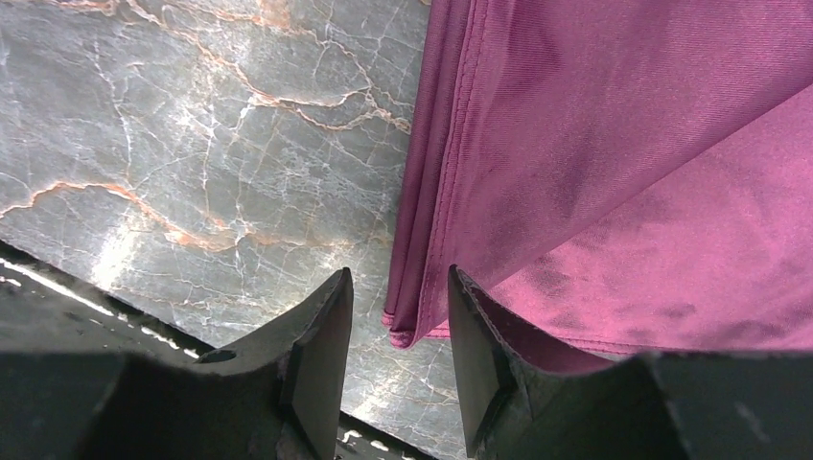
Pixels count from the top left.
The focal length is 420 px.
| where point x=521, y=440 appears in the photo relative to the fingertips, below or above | below |
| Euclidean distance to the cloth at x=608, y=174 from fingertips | 82 mm |
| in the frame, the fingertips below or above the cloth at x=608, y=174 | below |
